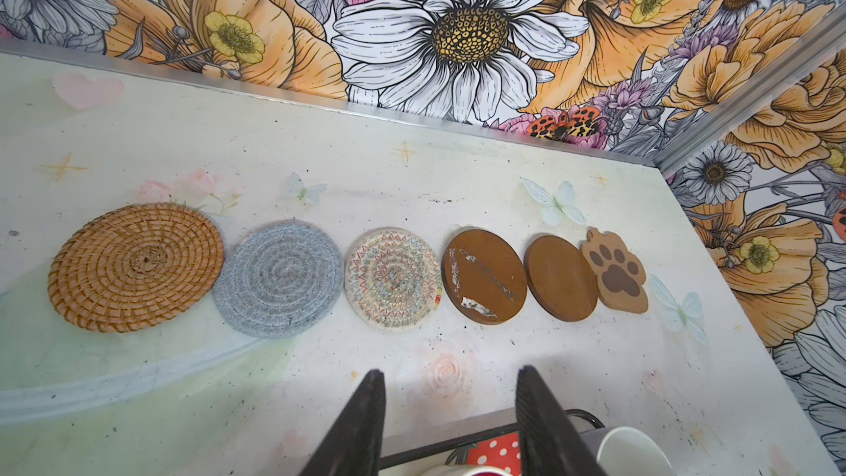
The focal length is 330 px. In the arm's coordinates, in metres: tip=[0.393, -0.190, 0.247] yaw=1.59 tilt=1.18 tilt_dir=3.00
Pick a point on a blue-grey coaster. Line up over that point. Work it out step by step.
Blue-grey coaster: at (276, 289)
Spot straight below the gripper: (338, 453)
Gap right in the picture ≈ -0.079 m
Gap up in the picture ≈ 0.112 m
Picture right, in the arm's axes = (cos(yaw), sin(yaw)) = (cos(1.59), sin(1.59)) = (-0.019, 1.000)
Picture up, in the arm's axes = (-sin(yaw), cos(yaw)) = (-1.000, -0.019)
Move = gap right × picture right + gap up × picture up = -0.079 × (-0.019, 1.000) + 0.112 × (-1.000, -0.019) = (-0.110, -0.081) m
Goal = tip + move = (0.393, -0.190) + (-0.110, -0.081) = (0.283, -0.271) m
Length of the move = √((-0.110)² + (-0.081)²) = 0.137 m
Lined up before the move (within 0.02 m)? 0.137 ≥ 0.02, so no
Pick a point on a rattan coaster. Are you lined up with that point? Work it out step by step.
Rattan coaster: at (136, 267)
Spot straight below the gripper: (338, 453)
Gap right in the picture ≈ -0.186 m
Gap up in the picture ≈ 0.113 m
Picture right, in the arm's axes = (cos(yaw), sin(yaw)) = (cos(1.59), sin(1.59)) = (-0.019, 1.000)
Picture up, in the arm's axes = (-sin(yaw), cos(yaw)) = (-1.000, -0.019)
Move = gap right × picture right + gap up × picture up = -0.186 × (-0.019, 1.000) + 0.113 × (-1.000, -0.019) = (-0.109, -0.188) m
Goal = tip + move = (0.393, -0.190) + (-0.109, -0.188) = (0.284, -0.378) m
Length of the move = √((-0.109)² + (-0.188)²) = 0.217 m
Lined up (within 0.02 m)? 0.217 ≥ 0.02, so no
